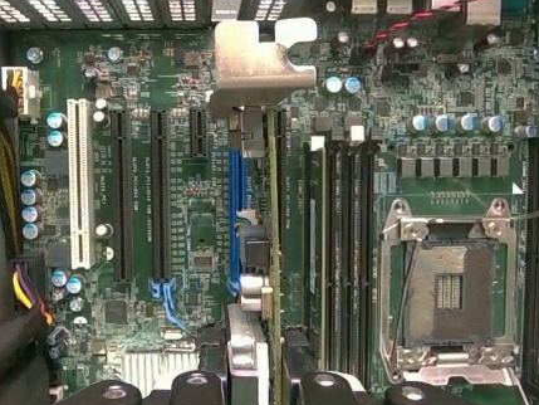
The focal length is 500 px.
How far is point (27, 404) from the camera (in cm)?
21.9
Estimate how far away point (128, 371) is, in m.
0.262
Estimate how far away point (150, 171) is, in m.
0.262
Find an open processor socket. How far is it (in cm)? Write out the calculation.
Location: (447, 288)
Opposite edges: (448, 218), (448, 381)
Size in pixels = 381 - 218 = 163 px
True size ~ 8.7 cm
Distance = focal length * true size / size in pixels = 500 * 8.7 / 163 = 26.7 cm
